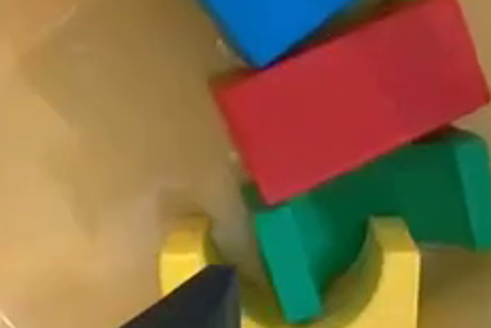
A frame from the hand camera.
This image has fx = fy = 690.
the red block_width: 0.03 metres.
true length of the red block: 0.06 metres.
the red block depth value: 0.16 metres.
